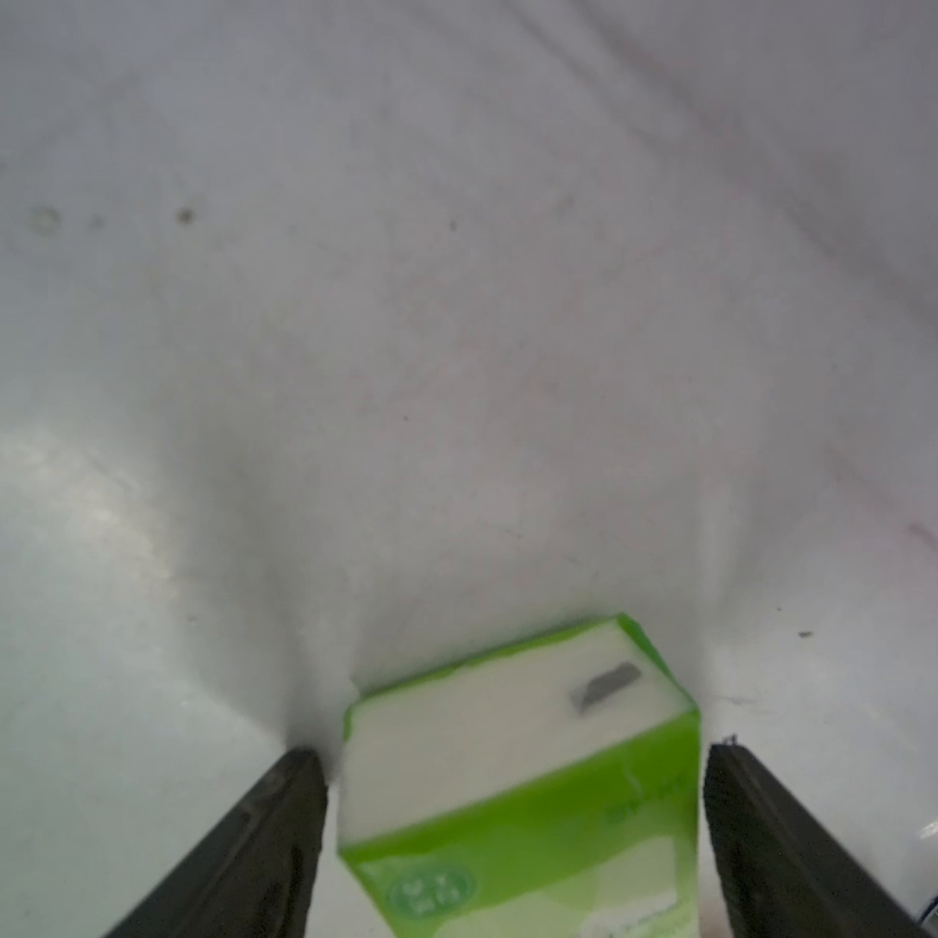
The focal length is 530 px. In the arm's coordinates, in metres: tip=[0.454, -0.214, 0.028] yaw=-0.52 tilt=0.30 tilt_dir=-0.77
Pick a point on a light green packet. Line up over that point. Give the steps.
Light green packet: pixel (570, 854)
Spot straight below the gripper: (492, 766)
Error right in the picture ≈ 0.005 m
Error up in the picture ≈ 0.011 m (as if seen from straight overhead; perspective puts the point's pixel below the landing spot)
Picture right, in the arm's axes = (cos(yaw), sin(yaw)) = (cos(-0.52), sin(-0.52)) = (0.868, -0.497)
Picture up, in the arm's axes = (-sin(yaw), cos(yaw)) = (0.497, 0.868)
Move = error right × picture right + error up × picture up = 0.005 × (0.868, -0.497) + 0.011 × (0.497, 0.868) = (0.010, 0.007) m
New position = tip + move = (0.454, -0.214) + (0.010, 0.007) = (0.464, -0.207) m
Distance to move = √(0.010² + 0.007²) = 0.012 m
Lined up already (within 0.02 m)? 0.012 < 0.02, so yes
